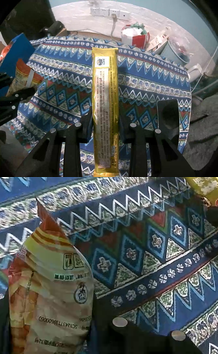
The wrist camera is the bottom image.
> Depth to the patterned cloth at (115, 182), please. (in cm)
Around 23.0 cm.
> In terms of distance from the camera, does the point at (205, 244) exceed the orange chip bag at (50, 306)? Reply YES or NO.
YES.
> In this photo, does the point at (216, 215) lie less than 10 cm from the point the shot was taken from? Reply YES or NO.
NO.
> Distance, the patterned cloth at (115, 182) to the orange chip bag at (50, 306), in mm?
Estimated: 194 mm.
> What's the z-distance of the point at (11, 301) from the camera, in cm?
7.7 cm.
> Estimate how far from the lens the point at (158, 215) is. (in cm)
Maybe 24.0 cm.
